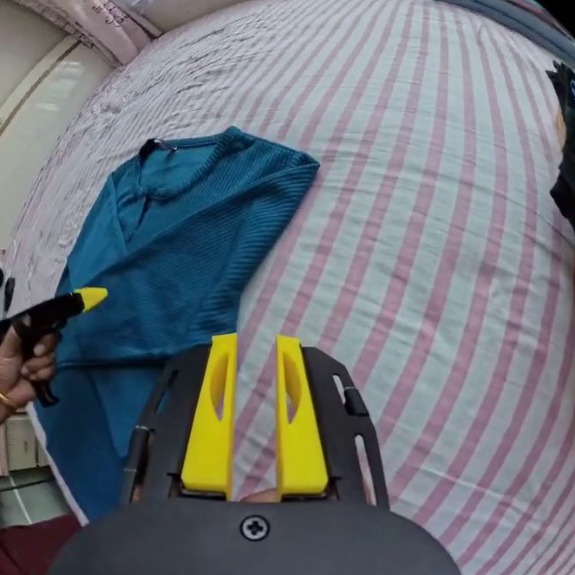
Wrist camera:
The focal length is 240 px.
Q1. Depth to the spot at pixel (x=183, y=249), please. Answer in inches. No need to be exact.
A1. 11 inches

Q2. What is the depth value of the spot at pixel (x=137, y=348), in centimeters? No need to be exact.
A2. 26 centimeters

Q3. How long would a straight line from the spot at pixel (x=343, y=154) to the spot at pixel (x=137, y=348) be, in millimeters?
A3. 326 millimeters

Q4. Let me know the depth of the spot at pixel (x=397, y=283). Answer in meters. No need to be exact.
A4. 0.19 meters

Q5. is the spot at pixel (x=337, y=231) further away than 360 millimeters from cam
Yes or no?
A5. no

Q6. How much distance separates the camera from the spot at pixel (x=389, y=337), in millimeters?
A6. 180 millimeters

